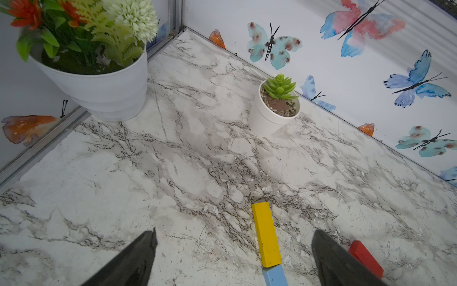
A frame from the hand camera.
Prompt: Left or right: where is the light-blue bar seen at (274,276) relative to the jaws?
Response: Right

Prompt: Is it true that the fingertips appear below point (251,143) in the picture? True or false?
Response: True

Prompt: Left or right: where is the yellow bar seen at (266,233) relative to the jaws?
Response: Right

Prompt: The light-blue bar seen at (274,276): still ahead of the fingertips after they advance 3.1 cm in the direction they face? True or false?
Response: True

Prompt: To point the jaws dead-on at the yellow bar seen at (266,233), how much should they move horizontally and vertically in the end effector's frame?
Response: Right by 0.061 m, down by 0.157 m

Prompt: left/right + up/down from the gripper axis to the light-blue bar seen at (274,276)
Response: Right by 0.067 m, down by 0.190 m

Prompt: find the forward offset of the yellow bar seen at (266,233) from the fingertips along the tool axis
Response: 0.115 m

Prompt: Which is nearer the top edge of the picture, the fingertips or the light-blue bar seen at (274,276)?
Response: The fingertips

